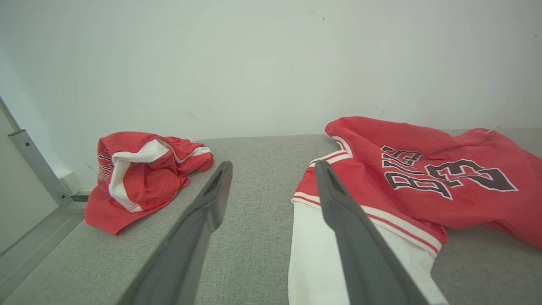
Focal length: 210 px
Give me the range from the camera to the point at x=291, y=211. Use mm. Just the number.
260

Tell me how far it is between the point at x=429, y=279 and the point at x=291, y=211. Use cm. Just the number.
14.8

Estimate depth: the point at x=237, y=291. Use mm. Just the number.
191

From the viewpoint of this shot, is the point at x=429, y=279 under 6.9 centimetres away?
No

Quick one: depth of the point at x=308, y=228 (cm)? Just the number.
23.4

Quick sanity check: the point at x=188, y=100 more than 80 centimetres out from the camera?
No

